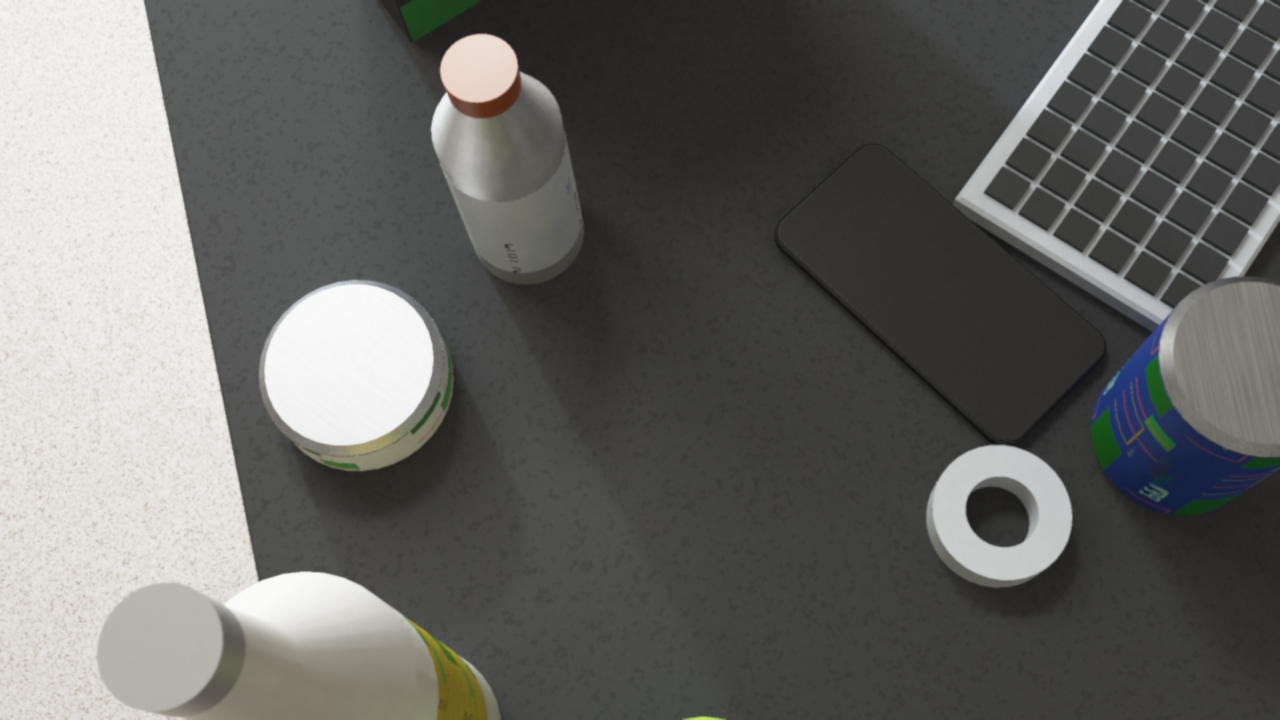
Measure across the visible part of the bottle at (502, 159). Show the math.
True size ≈ 5.2 cm
Opposite edges: (445, 174), (566, 143)
Apparent size = √((566 − 445)² + (174 − 143)²) = 125 px
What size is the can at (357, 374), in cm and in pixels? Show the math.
True size ≈ 8.8 cm
Opposite edges: (290, 307), (425, 442)
Apparent size = √((425 − 290)² + (442 − 307)²) = 191 px
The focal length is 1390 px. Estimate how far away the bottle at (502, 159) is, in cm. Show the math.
Distance = focal length × true size / apparent size = 1390 × 5.2 / 125 = 57.8 cm
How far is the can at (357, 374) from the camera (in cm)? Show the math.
Distance = focal length × true size / apparent size = 1390 × 8.8 / 191 = 64.0 cm
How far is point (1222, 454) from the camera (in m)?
0.534
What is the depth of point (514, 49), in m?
0.720
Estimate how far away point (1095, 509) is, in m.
0.628
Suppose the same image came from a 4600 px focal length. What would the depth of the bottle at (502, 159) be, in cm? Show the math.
Distance = focal length × true size / apparent size = 4600 × 5.2 / 125 = 191.4 cm
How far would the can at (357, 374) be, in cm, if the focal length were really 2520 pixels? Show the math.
Distance = focal length × true size / apparent size = 2520 × 8.8 / 191 = 116.1 cm
